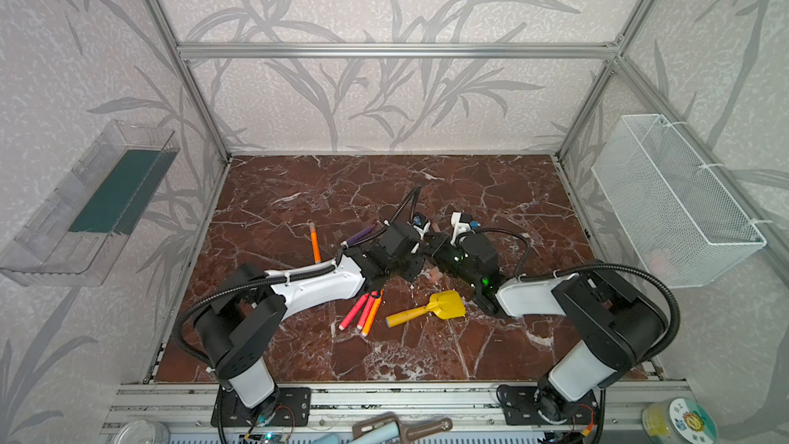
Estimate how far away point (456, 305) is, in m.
0.89
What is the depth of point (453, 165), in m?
1.22
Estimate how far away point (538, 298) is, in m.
0.59
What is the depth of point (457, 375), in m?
0.80
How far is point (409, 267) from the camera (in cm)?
78.3
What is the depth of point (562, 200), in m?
1.12
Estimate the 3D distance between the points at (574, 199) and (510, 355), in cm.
59.1
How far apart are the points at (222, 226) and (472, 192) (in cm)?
77.6
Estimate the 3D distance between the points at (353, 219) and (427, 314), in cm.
34.9
